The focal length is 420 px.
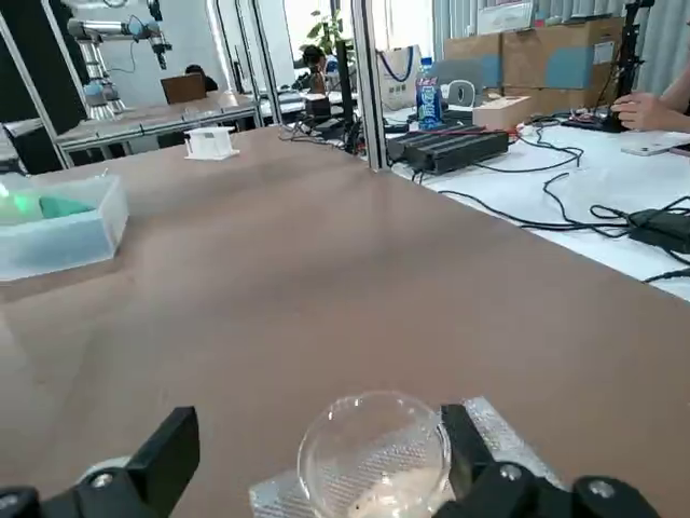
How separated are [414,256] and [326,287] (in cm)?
14.7

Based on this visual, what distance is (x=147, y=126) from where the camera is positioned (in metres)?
2.493

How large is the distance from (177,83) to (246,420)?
12.363 feet

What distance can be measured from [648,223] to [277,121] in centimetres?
180.2

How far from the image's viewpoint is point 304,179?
1.110 m

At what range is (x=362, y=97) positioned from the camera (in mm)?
1005

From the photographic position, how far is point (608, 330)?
0.429 m

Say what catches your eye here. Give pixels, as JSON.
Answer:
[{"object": "clear round glass vessel", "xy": [374, 447]}]

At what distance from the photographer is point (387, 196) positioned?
2.928ft

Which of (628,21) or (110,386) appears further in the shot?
(628,21)

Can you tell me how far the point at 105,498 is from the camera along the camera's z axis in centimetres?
8.9

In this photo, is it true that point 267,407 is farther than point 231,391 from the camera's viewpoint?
No

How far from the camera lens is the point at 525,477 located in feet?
0.306

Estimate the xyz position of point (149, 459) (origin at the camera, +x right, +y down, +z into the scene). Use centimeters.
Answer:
(-5.1, 5.1, 10.6)

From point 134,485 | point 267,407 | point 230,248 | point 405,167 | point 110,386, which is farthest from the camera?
point 405,167

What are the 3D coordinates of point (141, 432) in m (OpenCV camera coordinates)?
(-0.196, 0.164, 0.396)

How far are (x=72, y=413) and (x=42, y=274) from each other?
46.7 centimetres

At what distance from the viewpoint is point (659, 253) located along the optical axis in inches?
21.93
